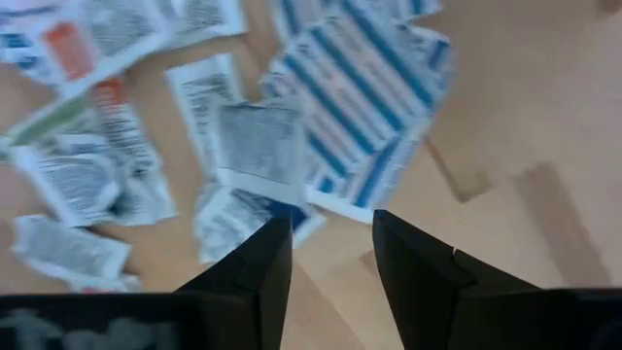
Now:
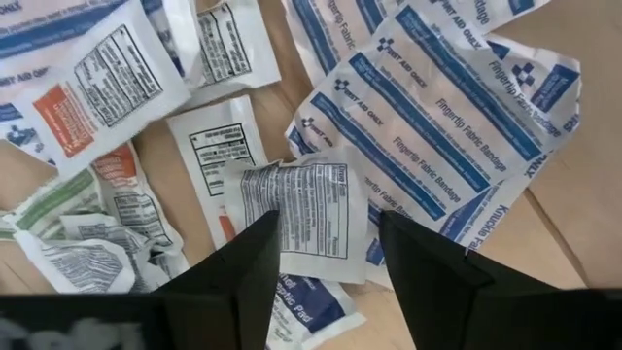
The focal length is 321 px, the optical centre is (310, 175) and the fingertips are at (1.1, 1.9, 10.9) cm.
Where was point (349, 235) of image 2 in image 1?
[295, 166]
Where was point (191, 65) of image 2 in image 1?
[177, 14]
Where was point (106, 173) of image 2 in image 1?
[100, 101]
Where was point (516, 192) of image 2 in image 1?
[420, 130]
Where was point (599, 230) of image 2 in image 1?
[469, 160]
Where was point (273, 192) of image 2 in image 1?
[242, 125]
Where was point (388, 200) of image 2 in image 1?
[332, 138]
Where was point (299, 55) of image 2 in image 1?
[271, 21]
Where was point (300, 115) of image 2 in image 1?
[270, 69]
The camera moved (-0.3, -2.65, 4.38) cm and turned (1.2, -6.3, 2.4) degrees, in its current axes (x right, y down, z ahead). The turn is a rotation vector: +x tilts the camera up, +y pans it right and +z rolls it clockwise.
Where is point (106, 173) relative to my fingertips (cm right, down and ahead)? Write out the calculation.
In image 1: (100, 101)
Lens distortion: small
Corrected for the turn = (100, 101) rotated by (-1.2, 6.3, -2.4) degrees = (145, 120)
Parallax in y = 120 − 173 = -53 px
Pixels from centre = 120 − 175 = -55 px
Depth = (focal length × move down − pixels from centre × move ahead) ÷ parallax = (321 × (-2.65) − (-55) × 4.38) ÷ (-53) = (-850.65 − (-240.9)) ÷ (-53) = -609.75 ÷ (-53) = 11.5 cm
Right of the camera = (x − centre x) × depth ÷ focal length = (106 − 310) × 11.5 ÷ 321 = -7.3 cm
Down from the camera = (y − centre y) × depth ÷ focal length = (173 − 175) × 11.5 ÷ 321 = -0.1 cm
Offset = (right, down, depth) − fingertips = (-7.3, -0.1, 11.5) − (1.1, 1.9, 10.9) = (-8.4, -2.0, 0.6) cm
Between the fingers? no
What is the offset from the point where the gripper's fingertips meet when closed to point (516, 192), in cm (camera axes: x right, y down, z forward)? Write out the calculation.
In image 1: (420, 130)
Lens distortion: small
Corrected for the turn = (420, 130) rotated by (-1.2, 6.3, -2.4) degrees = (459, 129)
Parallax in y = 129 − 192 = -63 px
Pixels from centre = 129 − 175 = -46 px
Depth = (focal length × move down − pixels from centre × move ahead) ÷ parallax = (321 × (-2.65) − (-46) × 4.38) ÷ (-63) = (-850.65 − (-201.48)) ÷ (-63) = -649.17 ÷ (-63) = 10.3 cm
Right of the camera = (x − centre x) × depth ÷ focal length = (516 − 310) × 10.3 ÷ 321 = 6.6 cm
Down from the camera = (y − centre y) × depth ÷ focal length = (192 − 175) × 10.3 ÷ 321 = 0.5 cm
Offset = (right, down, depth) − fingertips = (6.6, 0.5, 10.3) − (1.1, 1.9, 10.9) = (5.5, -1.4, -0.6) cm
Between the fingers? no
